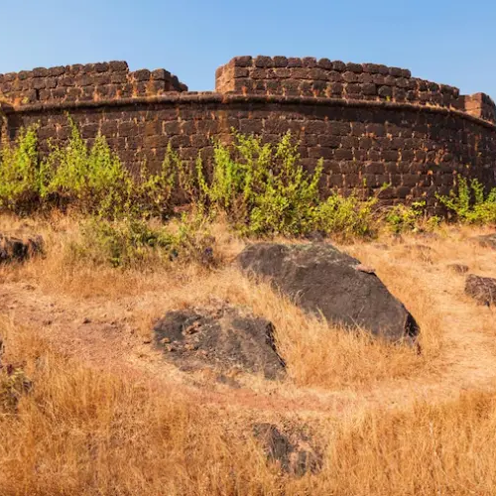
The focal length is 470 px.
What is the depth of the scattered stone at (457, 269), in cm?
620.9
